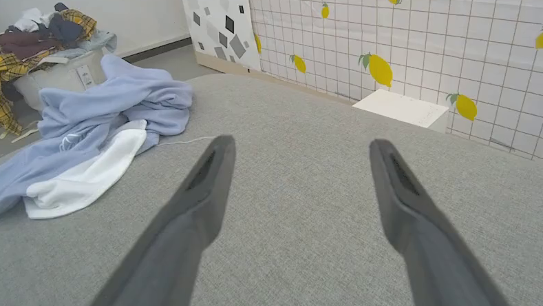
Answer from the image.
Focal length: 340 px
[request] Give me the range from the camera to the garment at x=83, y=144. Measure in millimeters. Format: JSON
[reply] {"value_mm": 401}
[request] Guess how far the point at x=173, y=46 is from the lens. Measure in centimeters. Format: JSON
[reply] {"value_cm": 212.0}
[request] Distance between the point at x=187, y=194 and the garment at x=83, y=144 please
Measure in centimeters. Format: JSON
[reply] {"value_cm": 36.9}
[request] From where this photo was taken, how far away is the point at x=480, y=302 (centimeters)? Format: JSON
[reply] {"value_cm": 6.2}
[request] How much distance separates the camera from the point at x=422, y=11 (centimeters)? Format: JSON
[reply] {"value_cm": 79.8}
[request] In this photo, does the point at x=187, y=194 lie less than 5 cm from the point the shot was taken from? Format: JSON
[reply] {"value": false}
